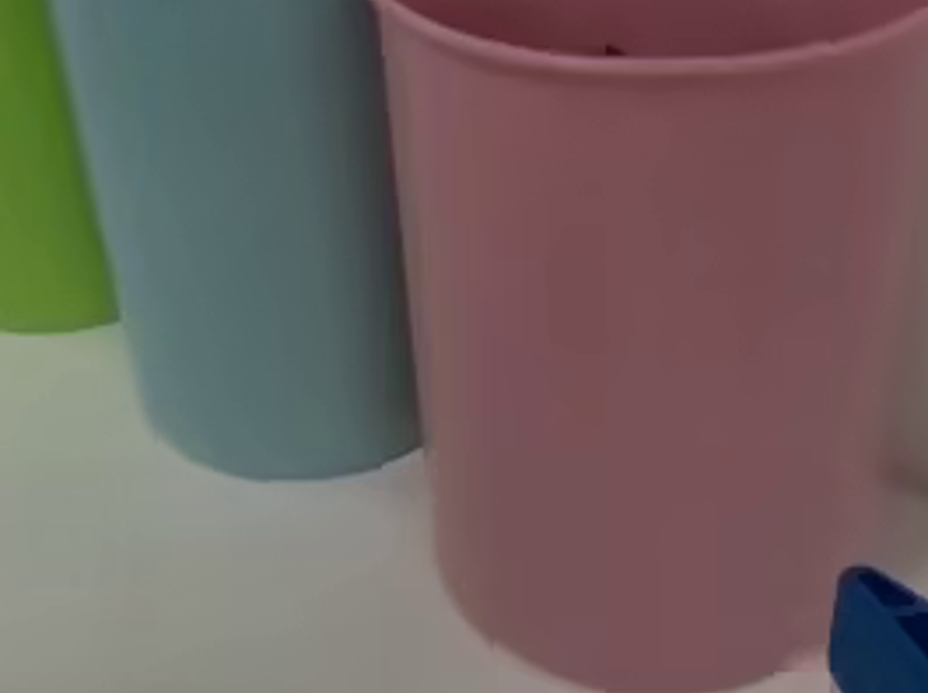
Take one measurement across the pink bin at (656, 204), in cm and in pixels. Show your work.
Real size ≈ 13.7 cm
Edges: (411, 276), (898, 276)
Apparent size = 898 - 411 = 487 px
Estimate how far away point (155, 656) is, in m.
0.47
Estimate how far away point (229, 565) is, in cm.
49.9
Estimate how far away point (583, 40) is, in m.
0.47
